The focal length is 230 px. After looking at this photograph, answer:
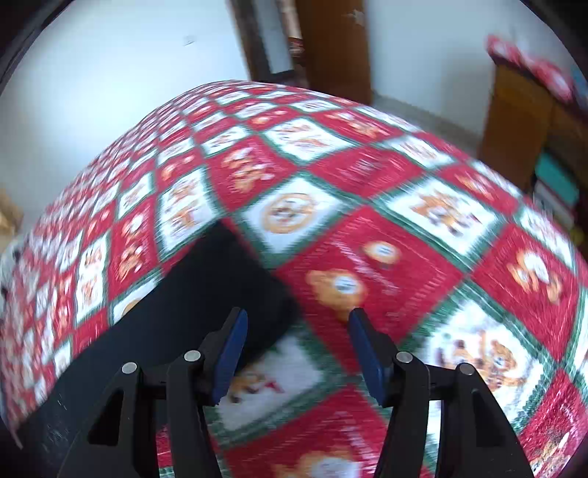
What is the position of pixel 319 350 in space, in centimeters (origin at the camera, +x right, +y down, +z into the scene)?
(1.3, 5.5, 11.8)

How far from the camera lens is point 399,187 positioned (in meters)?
0.18

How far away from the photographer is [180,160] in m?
0.34

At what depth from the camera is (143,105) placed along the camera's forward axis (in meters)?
1.26

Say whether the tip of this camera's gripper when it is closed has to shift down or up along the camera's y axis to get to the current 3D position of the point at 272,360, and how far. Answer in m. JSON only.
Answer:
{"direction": "down", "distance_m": 0.027}

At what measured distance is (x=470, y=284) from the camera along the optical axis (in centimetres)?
10.5

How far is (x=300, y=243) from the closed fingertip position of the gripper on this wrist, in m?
0.06

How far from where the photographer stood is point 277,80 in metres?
2.83

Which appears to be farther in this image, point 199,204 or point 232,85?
point 232,85

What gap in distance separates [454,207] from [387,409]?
0.15 m

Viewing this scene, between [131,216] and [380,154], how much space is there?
0.36 metres

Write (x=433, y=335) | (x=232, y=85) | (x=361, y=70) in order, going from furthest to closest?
1. (x=361, y=70)
2. (x=232, y=85)
3. (x=433, y=335)

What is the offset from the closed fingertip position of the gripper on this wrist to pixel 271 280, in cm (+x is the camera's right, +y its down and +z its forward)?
(-1.8, -1.7, 2.5)

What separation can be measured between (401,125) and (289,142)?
18.5cm

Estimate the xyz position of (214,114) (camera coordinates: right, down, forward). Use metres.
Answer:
(-0.199, -0.338, 0.453)

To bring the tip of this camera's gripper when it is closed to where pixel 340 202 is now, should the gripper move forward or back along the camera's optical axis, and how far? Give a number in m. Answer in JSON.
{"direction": "forward", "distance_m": 0.057}

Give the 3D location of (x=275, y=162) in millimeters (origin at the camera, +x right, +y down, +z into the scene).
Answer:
(-26, -111, 261)

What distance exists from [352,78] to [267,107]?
1946 millimetres

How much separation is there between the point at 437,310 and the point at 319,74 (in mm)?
2721

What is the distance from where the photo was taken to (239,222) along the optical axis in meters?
0.21

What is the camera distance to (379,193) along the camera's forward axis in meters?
0.18

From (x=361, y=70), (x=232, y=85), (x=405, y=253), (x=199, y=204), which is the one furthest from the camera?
(x=361, y=70)

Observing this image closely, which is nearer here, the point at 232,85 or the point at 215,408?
the point at 215,408

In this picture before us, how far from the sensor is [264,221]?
0.667 ft

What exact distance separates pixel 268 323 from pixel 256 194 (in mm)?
146

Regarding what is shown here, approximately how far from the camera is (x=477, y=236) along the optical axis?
0.410 feet

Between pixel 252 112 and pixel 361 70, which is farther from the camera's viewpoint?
pixel 361 70
